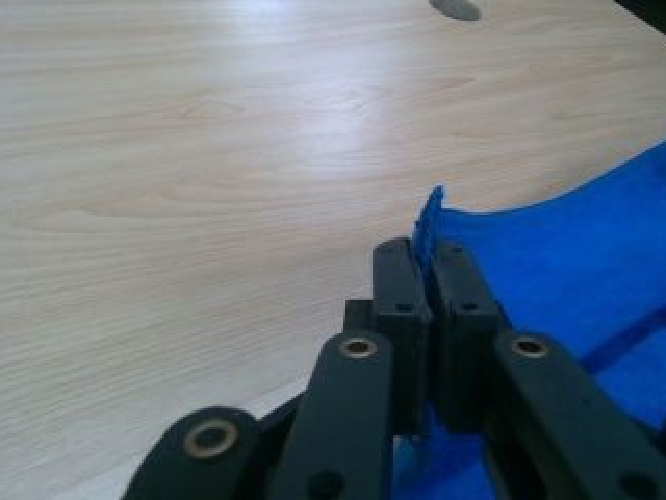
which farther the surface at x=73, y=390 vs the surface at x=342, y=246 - the surface at x=342, y=246
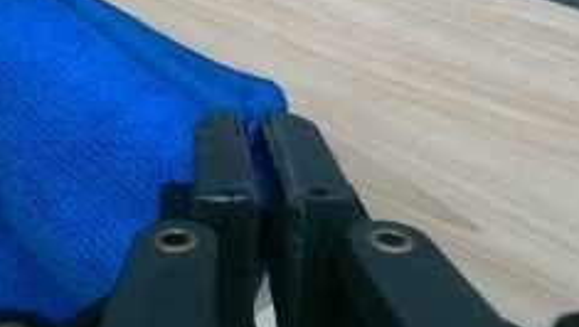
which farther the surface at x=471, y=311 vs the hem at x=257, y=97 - the hem at x=257, y=97
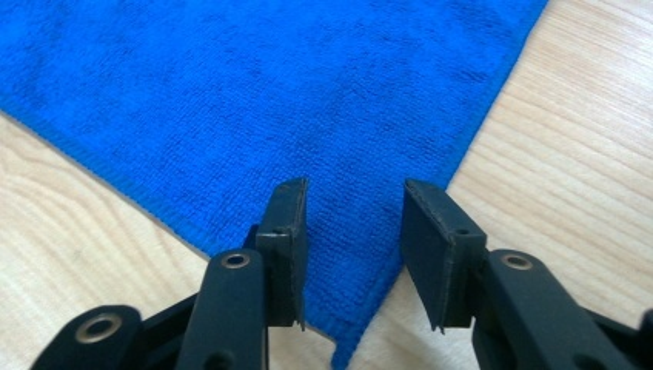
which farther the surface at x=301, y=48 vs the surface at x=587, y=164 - the surface at x=301, y=48
